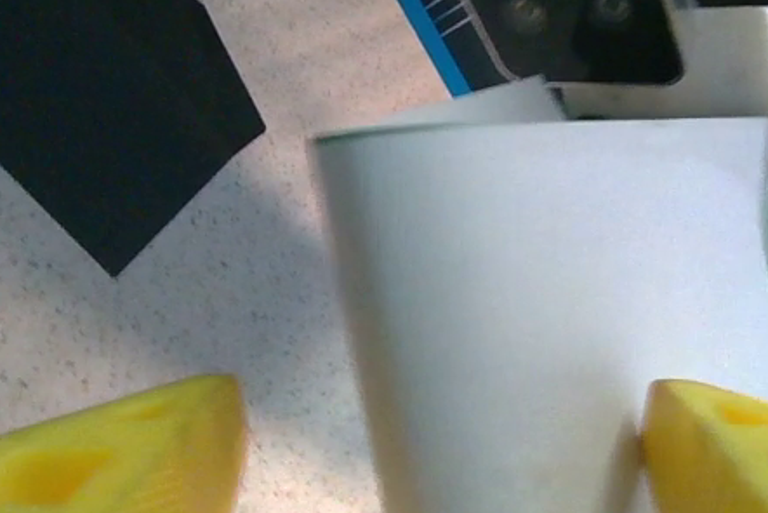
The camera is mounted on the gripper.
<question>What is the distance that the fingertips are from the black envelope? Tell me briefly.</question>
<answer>roughly 374 millimeters</answer>
